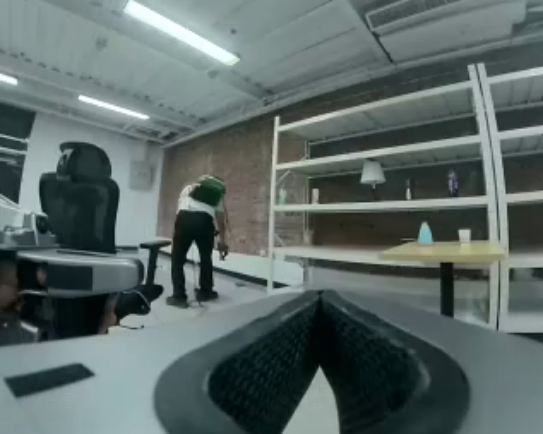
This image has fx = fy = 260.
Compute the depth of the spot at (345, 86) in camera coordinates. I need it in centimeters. About 282.1 centimeters from the camera.
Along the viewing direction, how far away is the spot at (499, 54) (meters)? About 1.555 meters from the camera.
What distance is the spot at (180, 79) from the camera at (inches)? Approximately 138.5 inches.
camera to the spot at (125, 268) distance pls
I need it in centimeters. Depth: 21.5 centimeters.
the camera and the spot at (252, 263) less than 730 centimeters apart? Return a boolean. true
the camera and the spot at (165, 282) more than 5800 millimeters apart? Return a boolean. false
